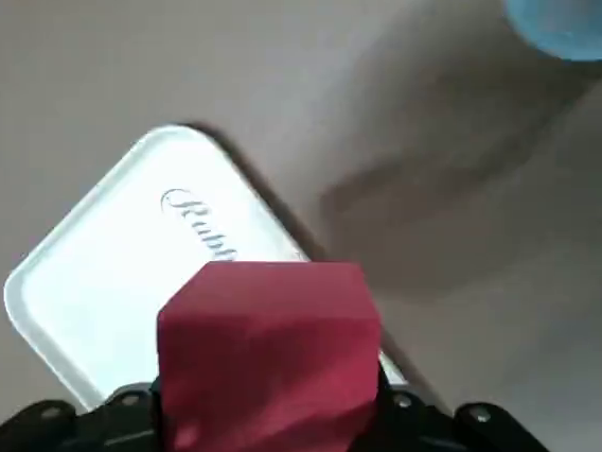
Seen from the camera, pixel 225,57 lies at a depth of 22 cm.
In this image, the depth of pixel 348,216 is roughly 23 cm.
Looking through the camera, the squared block at pixel 268,367 is about 10 cm away.
The z-distance from the camera to pixel 196,110 is 23 cm.
In the depth comparison of pixel 110,160 and pixel 591,66, the closer one is pixel 591,66.
For pixel 260,57 versus pixel 240,432, the deeper object is pixel 260,57.
Pixel 110,160 lies at a distance from the squared block at pixel 268,367 of about 19 cm.
